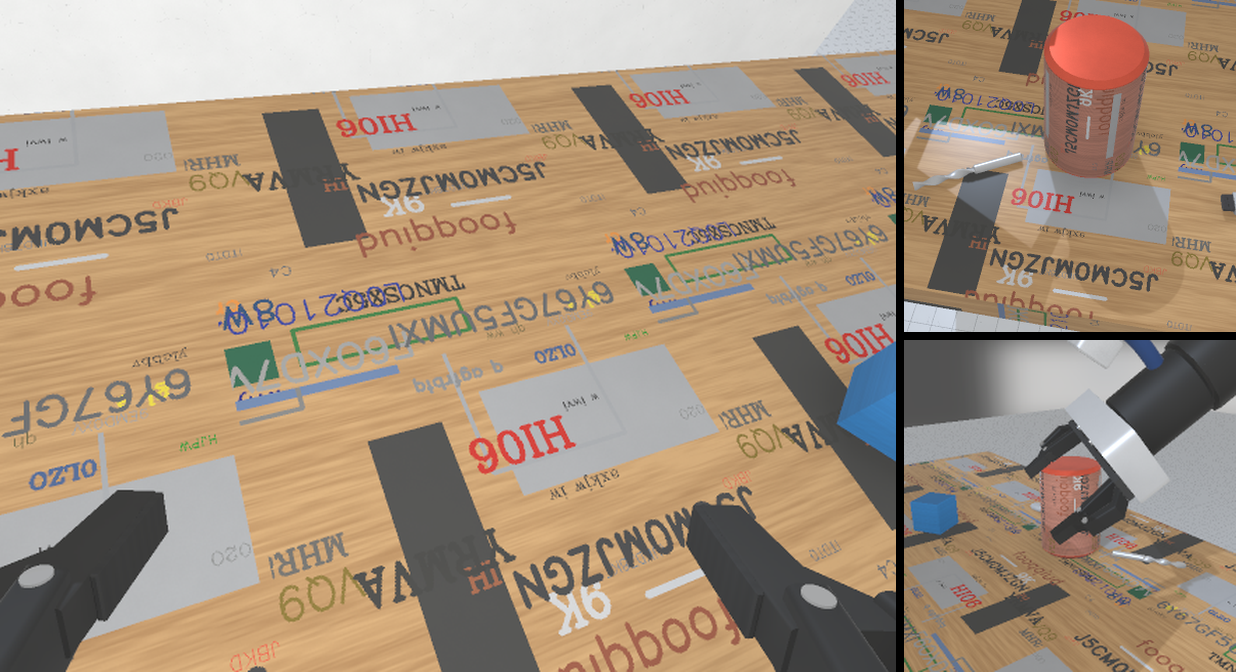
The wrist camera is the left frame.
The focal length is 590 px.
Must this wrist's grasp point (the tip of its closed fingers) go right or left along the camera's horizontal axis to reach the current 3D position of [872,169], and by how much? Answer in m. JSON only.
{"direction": "right", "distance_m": 0.312}

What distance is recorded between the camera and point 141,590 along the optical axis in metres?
0.203

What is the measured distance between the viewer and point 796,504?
275 mm

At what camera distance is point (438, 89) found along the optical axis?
0.393 metres

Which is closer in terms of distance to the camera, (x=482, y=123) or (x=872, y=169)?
(x=482, y=123)

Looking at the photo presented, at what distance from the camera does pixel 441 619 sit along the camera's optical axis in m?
0.218

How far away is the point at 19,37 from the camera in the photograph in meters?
0.368

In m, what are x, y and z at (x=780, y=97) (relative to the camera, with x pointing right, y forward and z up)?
(0.260, 0.472, 0.187)

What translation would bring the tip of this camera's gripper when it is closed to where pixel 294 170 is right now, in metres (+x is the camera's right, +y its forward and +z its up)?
(-0.082, 0.210, 0.130)

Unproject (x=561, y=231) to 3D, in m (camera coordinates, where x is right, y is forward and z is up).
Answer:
(0.066, 0.342, 0.060)

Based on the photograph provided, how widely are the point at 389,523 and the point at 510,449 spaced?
0.063 m

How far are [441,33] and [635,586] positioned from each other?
43.1 centimetres

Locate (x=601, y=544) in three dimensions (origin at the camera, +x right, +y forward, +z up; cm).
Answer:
(6.3, 24.6, -8.6)

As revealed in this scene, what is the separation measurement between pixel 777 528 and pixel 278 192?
0.293m

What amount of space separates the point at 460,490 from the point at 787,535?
14.8 centimetres

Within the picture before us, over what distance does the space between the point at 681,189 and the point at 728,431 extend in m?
0.170

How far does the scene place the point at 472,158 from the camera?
36.2 cm

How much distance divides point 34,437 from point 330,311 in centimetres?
13.0

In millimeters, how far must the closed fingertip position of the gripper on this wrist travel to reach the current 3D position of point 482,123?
318

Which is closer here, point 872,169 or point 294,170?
point 294,170

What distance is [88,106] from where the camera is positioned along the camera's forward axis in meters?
0.421

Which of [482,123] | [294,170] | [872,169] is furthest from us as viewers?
[872,169]

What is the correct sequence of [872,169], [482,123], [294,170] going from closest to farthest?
1. [294,170]
2. [482,123]
3. [872,169]

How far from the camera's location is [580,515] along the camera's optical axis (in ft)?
0.822

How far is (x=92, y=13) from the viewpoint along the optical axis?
1.222 ft
